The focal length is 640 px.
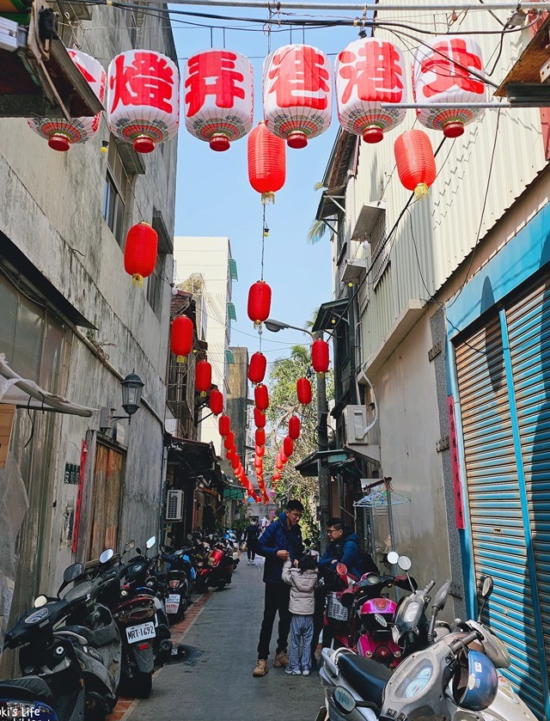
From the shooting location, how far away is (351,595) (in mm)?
6943

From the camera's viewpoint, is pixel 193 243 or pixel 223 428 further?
pixel 193 243

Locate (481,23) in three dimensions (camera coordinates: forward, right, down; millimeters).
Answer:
(6156, 2062, -3362)

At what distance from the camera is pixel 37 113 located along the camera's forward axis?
377 cm

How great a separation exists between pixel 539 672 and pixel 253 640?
5629mm

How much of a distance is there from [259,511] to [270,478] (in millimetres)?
30980

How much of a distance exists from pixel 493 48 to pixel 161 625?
279 inches

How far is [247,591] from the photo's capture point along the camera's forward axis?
17.4 m

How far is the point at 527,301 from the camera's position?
538 centimetres

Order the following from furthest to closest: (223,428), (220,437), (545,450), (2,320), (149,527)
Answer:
(220,437) > (223,428) > (149,527) > (2,320) > (545,450)

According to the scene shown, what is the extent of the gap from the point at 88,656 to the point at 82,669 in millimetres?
330

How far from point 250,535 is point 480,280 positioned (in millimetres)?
26088

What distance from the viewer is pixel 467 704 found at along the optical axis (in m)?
3.06

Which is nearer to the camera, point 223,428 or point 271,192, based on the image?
point 271,192

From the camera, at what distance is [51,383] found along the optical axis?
24.8 ft

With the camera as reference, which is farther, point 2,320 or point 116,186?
point 116,186

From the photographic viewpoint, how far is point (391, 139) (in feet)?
36.5

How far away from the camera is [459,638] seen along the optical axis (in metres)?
3.28

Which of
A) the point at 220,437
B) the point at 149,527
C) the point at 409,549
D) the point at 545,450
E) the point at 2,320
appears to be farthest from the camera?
the point at 220,437

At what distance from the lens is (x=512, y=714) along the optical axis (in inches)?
156

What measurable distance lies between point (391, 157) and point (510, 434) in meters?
6.94

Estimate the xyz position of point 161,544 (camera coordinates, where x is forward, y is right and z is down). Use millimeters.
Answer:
(16347, -2875, 4639)

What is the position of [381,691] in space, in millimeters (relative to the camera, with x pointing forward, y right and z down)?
(3639, 602, 1854)
